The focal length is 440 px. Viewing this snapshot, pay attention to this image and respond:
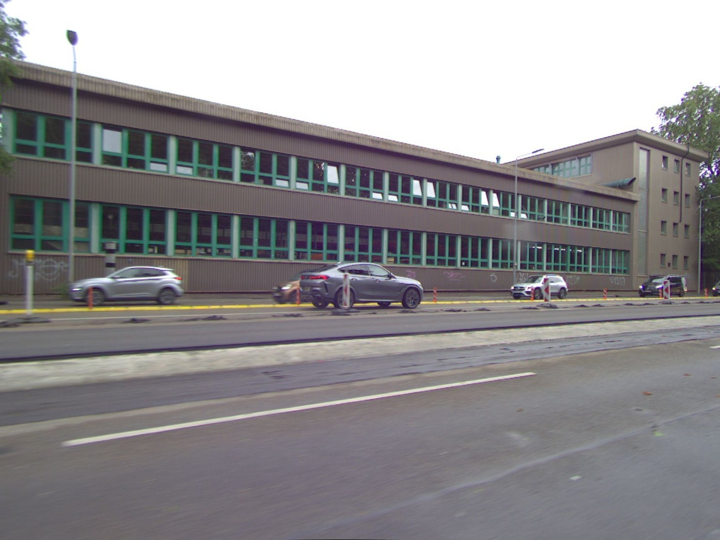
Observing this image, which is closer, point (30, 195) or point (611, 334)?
point (611, 334)

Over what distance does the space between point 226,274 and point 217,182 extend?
5117mm

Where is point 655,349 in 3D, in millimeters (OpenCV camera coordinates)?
(5689, 1483, 8731)

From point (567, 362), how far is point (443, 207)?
93.2 ft

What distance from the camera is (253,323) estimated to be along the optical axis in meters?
9.52

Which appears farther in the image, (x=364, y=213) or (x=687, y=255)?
(x=687, y=255)

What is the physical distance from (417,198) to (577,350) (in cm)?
2644

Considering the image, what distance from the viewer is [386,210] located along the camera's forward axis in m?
31.6

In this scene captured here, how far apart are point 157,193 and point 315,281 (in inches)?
535

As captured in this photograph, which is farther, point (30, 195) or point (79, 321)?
point (30, 195)

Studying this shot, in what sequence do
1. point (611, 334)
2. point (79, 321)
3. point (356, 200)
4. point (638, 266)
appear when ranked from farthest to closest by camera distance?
point (638, 266) > point (356, 200) > point (611, 334) > point (79, 321)

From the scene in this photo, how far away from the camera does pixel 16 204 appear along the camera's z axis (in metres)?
22.5

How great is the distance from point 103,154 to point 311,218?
12.3m

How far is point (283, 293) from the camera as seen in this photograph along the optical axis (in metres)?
15.1

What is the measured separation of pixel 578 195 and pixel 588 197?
1.81m

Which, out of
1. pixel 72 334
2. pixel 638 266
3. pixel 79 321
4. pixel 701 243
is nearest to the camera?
pixel 72 334

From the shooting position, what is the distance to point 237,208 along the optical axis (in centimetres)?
2586

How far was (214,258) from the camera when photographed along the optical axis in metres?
25.2

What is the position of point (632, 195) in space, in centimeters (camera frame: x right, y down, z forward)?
(2948, -770, 4901)

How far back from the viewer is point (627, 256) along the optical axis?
49181 mm

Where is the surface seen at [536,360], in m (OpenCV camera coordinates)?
(2.85, 1.41, 7.26)

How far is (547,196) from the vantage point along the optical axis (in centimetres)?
4194

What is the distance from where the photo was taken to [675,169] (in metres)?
54.8
